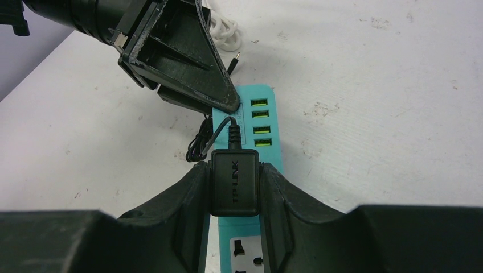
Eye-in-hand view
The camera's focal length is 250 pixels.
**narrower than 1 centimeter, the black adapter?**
No.

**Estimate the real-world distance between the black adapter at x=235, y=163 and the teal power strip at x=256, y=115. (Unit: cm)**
About 6.9 centimeters.

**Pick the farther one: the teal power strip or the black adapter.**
The teal power strip.

